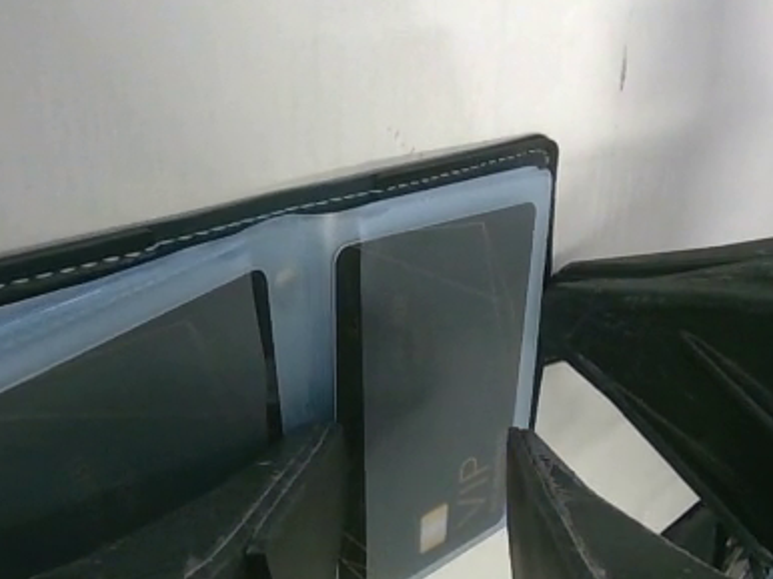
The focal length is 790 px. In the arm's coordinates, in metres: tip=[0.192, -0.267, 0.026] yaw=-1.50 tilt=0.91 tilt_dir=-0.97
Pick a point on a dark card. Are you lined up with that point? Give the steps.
Dark card: pixel (437, 363)
Going straight down, the gripper lands at: (372, 413)
Gap right in the picture ~ 0.018 m
Gap up in the picture ~ 0.004 m
Picture right, in the arm's axes = (cos(yaw), sin(yaw)) = (cos(-1.50), sin(-1.50)) = (0.071, -0.997)
Picture up, in the arm's axes = (-sin(yaw), cos(yaw)) = (0.997, 0.071)
Move = gap right * picture right + gap up * picture up = 0.018 * (0.071, -0.997) + 0.004 * (0.997, 0.071) = (0.005, -0.018) m
Goal = tip + move = (0.192, -0.267) + (0.005, -0.018) = (0.197, -0.285) m
Length of the move = sqrt(0.005**2 + (-0.018)**2) = 0.019 m
Lined up (within 0.02 m)? 0.019 < 0.02, so yes
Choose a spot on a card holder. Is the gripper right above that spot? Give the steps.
Card holder: pixel (197, 233)
Going straight down, the gripper lands at: (372, 413)
Gap right in the picture ~ -0.028 m
Gap up in the picture ~ 0.042 m
Picture right, in the arm's axes = (cos(yaw), sin(yaw)) = (cos(-1.50), sin(-1.50)) = (0.071, -0.997)
Picture up, in the arm's axes = (-sin(yaw), cos(yaw)) = (0.997, 0.071)
Move = gap right * picture right + gap up * picture up = -0.028 * (0.071, -0.997) + 0.042 * (0.997, 0.071) = (0.040, 0.031) m
Goal = tip + move = (0.192, -0.267) + (0.040, 0.031) = (0.232, -0.236) m
Length of the move = sqrt(0.040**2 + 0.031**2) = 0.051 m
Lined up (within 0.02 m)? 0.051 >= 0.02, so no
